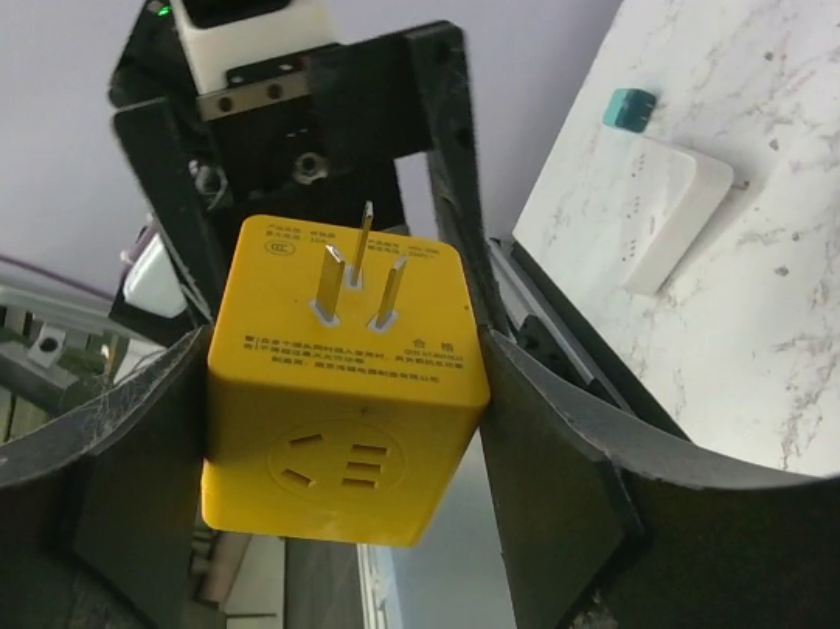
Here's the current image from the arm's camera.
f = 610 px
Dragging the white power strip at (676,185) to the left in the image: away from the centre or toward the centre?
Toward the centre
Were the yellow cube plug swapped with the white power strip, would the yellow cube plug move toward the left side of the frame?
No
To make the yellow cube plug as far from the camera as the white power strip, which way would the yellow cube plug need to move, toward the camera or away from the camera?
Away from the camera
